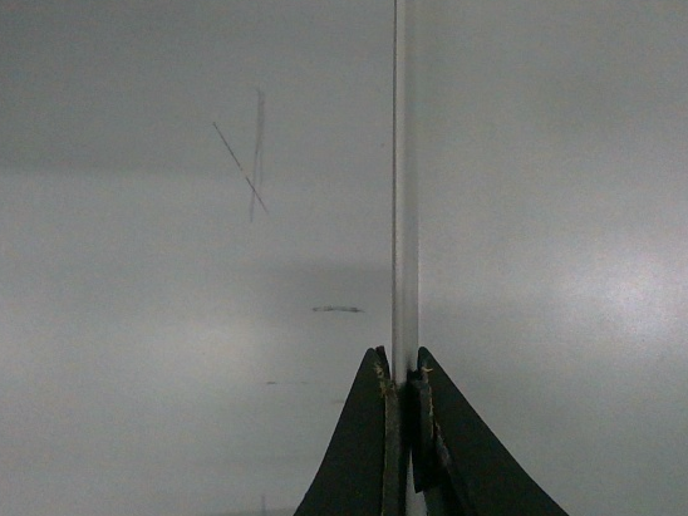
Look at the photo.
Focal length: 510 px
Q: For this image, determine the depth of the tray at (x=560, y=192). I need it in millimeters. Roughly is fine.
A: Approx. 121 millimetres.
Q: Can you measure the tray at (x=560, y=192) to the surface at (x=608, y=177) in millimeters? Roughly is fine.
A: Approx. 13 millimetres.
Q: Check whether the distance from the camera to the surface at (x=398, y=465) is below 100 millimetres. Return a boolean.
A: True
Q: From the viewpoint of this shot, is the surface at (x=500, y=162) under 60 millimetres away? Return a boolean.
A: False
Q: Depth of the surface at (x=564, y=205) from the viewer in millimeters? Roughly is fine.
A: Approx. 120 millimetres.
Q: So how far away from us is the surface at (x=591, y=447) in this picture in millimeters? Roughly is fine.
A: Approx. 110 millimetres.
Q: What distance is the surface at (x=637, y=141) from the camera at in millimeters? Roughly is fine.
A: Approx. 125 millimetres.
